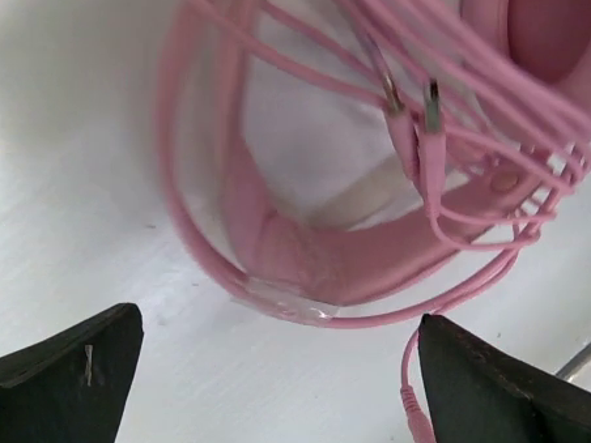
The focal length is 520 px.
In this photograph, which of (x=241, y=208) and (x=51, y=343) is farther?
(x=241, y=208)

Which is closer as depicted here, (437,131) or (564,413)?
(564,413)

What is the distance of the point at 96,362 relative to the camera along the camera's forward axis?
0.12 meters

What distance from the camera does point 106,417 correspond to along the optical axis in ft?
0.40

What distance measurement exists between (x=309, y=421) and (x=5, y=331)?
0.564ft

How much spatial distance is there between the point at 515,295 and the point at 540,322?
0.04 metres

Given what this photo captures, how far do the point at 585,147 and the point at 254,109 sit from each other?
13.1cm

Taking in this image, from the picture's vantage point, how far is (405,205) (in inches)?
10.66

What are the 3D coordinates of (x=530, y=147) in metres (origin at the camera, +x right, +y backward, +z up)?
(0.095, -0.209, 0.030)

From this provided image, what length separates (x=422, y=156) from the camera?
0.580 ft

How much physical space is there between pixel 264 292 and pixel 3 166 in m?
0.11

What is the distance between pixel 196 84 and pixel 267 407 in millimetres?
176

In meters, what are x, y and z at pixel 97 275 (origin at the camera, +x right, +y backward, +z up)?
(-0.086, -0.221, -0.023)

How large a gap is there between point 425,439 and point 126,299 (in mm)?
206

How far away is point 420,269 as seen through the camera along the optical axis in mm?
230

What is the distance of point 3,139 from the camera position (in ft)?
0.63

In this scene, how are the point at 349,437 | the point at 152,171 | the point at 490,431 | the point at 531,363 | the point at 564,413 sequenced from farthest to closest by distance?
the point at 531,363, the point at 349,437, the point at 152,171, the point at 490,431, the point at 564,413

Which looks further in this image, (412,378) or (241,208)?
(412,378)

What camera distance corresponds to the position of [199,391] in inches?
10.29

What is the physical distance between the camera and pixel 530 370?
95mm

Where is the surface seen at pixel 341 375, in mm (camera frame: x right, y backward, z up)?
(27, -295, -90)

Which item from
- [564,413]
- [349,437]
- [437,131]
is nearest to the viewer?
[564,413]

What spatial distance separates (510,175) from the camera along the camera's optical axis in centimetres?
22.3
